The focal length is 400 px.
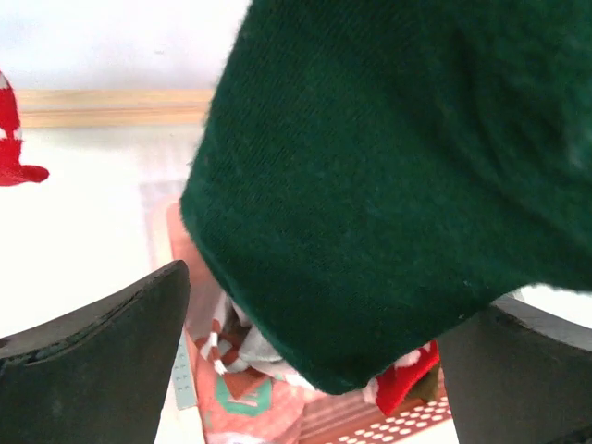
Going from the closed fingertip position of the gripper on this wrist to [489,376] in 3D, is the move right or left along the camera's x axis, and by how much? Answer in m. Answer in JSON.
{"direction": "right", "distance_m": 0.043}

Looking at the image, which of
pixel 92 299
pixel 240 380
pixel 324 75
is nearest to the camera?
pixel 324 75

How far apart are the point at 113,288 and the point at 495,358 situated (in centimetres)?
31.9

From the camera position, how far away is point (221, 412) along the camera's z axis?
0.291 m

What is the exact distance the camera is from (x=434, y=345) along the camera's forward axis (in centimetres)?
28.7

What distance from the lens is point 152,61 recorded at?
447mm

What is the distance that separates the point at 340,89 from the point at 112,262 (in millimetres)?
331

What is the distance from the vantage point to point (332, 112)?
6.7 cm

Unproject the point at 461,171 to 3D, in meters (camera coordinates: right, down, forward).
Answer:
(0.028, -0.008, 0.065)

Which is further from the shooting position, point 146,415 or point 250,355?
point 250,355

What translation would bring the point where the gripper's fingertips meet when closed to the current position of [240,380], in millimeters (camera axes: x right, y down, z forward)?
(-40, 87, 115)

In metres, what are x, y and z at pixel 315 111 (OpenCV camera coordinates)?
(0.003, -0.019, 0.067)

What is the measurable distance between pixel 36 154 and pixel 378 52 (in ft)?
1.299

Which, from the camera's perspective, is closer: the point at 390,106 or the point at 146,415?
the point at 390,106

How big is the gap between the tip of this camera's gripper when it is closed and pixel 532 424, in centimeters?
8.8

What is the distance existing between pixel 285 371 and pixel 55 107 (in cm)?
30.9

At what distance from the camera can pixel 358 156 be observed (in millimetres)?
69

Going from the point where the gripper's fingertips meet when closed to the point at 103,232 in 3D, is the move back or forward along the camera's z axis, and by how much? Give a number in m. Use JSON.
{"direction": "forward", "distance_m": 0.205}

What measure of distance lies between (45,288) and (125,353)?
0.276 m

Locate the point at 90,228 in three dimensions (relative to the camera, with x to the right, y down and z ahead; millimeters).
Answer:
(-180, 6, 353)

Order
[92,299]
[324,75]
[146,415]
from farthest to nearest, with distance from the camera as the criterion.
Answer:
1. [92,299]
2. [146,415]
3. [324,75]

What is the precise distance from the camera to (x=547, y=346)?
0.071m

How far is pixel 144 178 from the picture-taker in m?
0.387

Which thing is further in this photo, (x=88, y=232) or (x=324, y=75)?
(x=88, y=232)

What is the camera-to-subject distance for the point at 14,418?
2.51 inches

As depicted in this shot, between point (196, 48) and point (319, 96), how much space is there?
0.463m

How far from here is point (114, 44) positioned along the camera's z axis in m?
0.442
